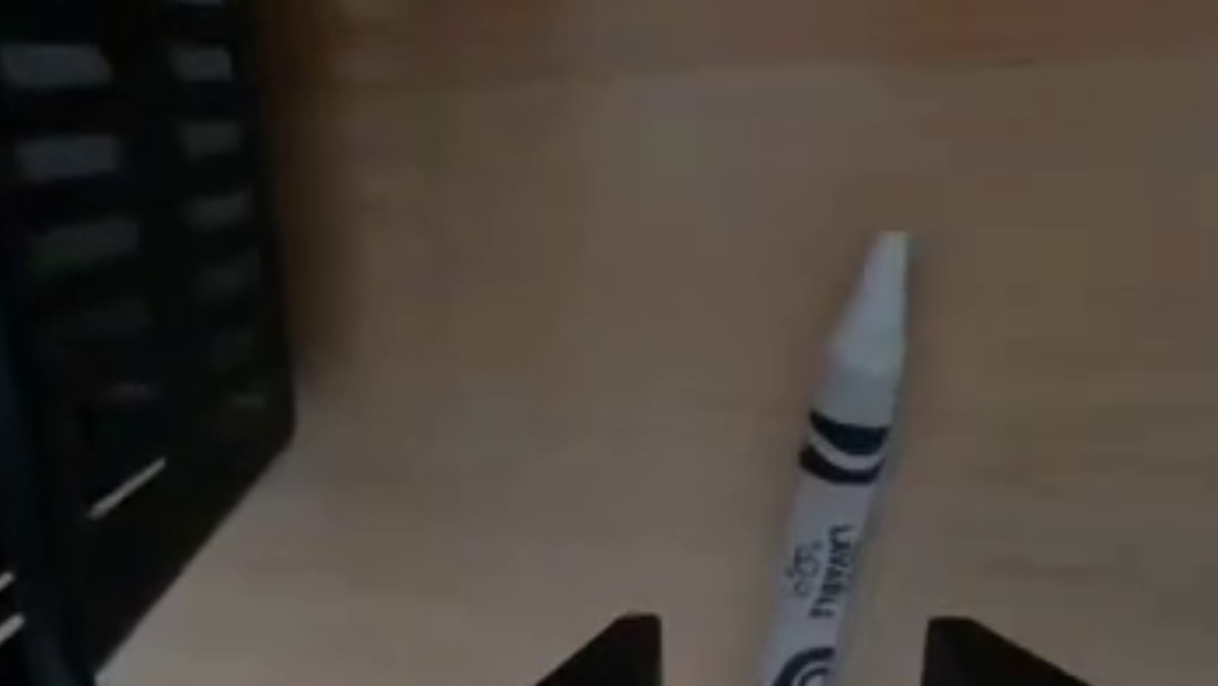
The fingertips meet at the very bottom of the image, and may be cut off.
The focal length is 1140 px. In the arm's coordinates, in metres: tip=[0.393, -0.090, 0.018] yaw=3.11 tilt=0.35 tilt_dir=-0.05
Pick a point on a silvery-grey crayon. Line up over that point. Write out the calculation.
Silvery-grey crayon: pixel (810, 624)
Going straight down, the gripper lands at: (845, 608)
Gap right in the picture ≈ -0.004 m
Gap up in the picture ≈ -0.002 m
Picture right, in the arm's axes = (cos(yaw), sin(yaw)) = (cos(3.11), sin(3.11)) = (-1.000, 0.032)
Picture up, in the arm's axes = (-sin(yaw), cos(yaw)) = (-0.032, -1.000)
Move = gap right × picture right + gap up × picture up = -0.004 × (-1.000, 0.032) + (-0.002) × (-0.032, -1.000) = (0.004, 0.002) m
New position = tip + move = (0.393, -0.090) + (0.004, 0.002) = (0.397, -0.088) m
Distance to move = √(0.004² + 0.002²) = 0.004 m
Already lined up (within 0.02 m)? 0.004 < 0.02, so yes
